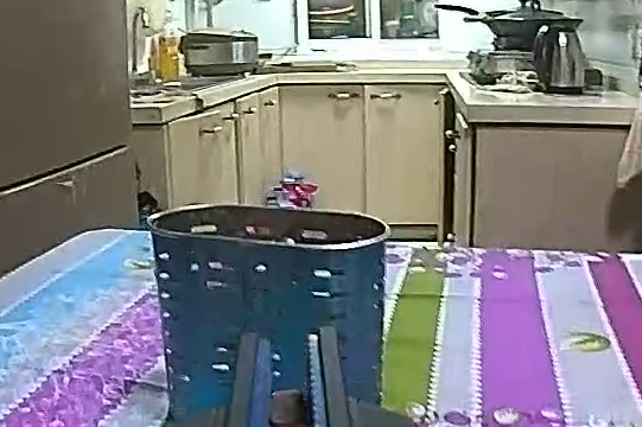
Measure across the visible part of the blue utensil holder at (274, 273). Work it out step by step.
Actual size ≈ 14.1 cm
Opposite edges: (162, 314), (384, 296)
Apparent size = √((384 - 162)² + (314 - 296)²) = 223 px
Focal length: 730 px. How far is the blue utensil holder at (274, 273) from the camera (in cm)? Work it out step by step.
Depth = focal length × actual size / apparent size = 730 × 14.1 / 223 = 46.2 cm
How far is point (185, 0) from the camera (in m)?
3.576
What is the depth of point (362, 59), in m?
3.534
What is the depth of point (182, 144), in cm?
208.7
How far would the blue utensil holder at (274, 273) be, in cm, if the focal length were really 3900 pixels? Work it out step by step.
Depth = focal length × actual size / apparent size = 3900 × 14.1 / 223 = 246.6 cm
